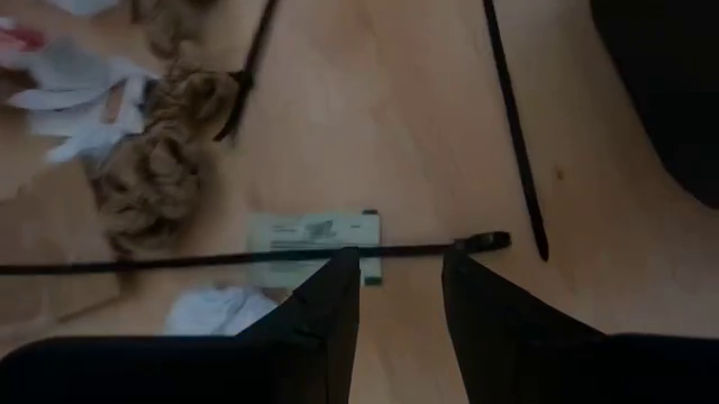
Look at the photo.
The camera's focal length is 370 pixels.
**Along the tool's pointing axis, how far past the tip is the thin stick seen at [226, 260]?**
about 5.6 centimeters

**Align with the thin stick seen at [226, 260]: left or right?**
left

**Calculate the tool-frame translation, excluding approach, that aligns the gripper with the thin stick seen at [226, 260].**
7.5 centimeters left, then 3.1 centimeters down

